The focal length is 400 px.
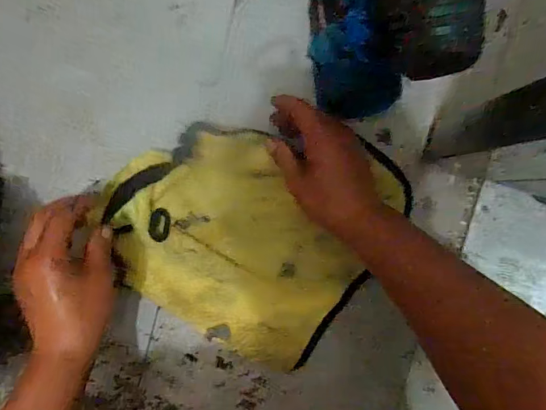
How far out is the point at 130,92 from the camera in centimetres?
41.2

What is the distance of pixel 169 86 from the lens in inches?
16.16

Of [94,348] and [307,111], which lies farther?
[307,111]

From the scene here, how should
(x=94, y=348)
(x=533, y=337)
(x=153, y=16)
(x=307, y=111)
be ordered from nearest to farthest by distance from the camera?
(x=533, y=337) → (x=94, y=348) → (x=307, y=111) → (x=153, y=16)

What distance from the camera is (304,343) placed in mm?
420

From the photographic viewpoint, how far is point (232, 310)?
1.334ft

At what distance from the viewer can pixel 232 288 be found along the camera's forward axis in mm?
406

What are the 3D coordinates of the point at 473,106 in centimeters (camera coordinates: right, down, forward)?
(21.5, -10.5, 44.0)

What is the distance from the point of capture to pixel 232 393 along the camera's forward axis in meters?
0.418

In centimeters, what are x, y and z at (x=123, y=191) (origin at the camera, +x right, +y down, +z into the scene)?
(-14.4, -1.3, 38.8)

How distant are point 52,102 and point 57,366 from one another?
0.883 ft

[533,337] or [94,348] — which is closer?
[533,337]

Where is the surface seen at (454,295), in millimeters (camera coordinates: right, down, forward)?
(126, 63, 278)

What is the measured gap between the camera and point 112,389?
41.1 cm

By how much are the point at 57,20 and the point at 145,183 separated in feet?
0.619

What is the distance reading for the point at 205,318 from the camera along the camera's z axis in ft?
1.332

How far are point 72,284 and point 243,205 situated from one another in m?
0.171

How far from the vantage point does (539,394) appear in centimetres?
21.7

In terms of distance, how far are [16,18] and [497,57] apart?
0.493 m

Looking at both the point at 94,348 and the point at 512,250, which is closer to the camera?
the point at 94,348

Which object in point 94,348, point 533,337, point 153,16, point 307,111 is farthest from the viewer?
point 153,16

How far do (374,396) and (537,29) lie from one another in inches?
16.46

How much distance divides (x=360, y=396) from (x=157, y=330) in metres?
0.233
